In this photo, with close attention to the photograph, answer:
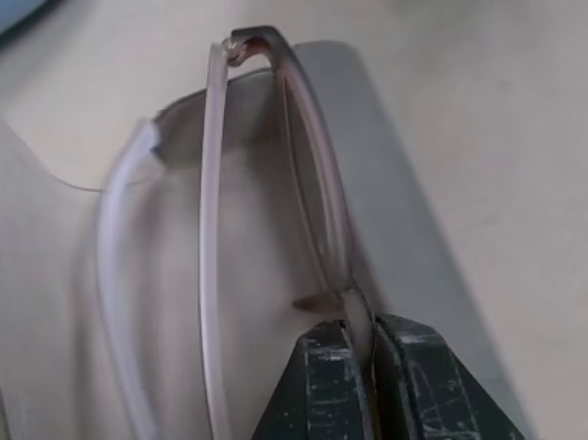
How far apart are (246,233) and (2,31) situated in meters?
0.10

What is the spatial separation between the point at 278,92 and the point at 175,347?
2.48 inches

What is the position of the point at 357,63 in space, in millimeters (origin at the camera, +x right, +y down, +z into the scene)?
(18, -45, 177)

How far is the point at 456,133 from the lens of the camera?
0.562 ft

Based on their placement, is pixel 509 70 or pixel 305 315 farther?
pixel 509 70

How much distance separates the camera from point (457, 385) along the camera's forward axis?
0.241ft

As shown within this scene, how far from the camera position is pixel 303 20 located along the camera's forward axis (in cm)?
19.1

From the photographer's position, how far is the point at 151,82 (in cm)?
18.6

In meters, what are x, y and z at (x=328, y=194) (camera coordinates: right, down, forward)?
(0.007, -0.005, 0.125)

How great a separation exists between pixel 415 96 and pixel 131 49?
0.09 m

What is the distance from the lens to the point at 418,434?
68mm

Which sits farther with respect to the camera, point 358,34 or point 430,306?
point 358,34

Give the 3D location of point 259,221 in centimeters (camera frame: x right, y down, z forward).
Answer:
(-0.8, 0.1, 14.6)

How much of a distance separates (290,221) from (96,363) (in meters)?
0.06

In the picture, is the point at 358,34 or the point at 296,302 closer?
the point at 296,302

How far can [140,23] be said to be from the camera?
0.647 ft

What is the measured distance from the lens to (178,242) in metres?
0.15

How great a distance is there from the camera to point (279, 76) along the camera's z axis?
0.458 ft

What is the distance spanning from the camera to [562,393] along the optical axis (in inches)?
5.26

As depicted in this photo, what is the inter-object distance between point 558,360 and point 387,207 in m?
0.05

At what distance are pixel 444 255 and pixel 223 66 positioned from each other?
0.07 meters
